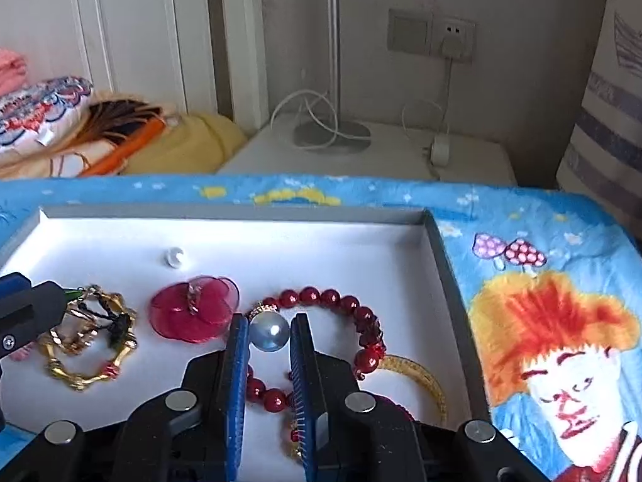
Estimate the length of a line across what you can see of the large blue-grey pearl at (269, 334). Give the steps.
Real size ≈ 1.3 cm
Opposite edges: (269, 311), (269, 352)
Size in the image = 352 - 311 = 41 px
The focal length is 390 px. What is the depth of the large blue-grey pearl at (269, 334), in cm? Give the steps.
Depth = focal length * real size / size in the image = 390 * 1.3 / 41 = 12.4 cm
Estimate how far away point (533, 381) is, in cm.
16.1
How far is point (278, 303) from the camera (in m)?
0.212
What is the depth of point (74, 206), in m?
0.268
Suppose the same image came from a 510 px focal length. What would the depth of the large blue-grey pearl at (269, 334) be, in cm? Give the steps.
Depth = focal length * real size / size in the image = 510 * 1.3 / 41 = 16.2 cm
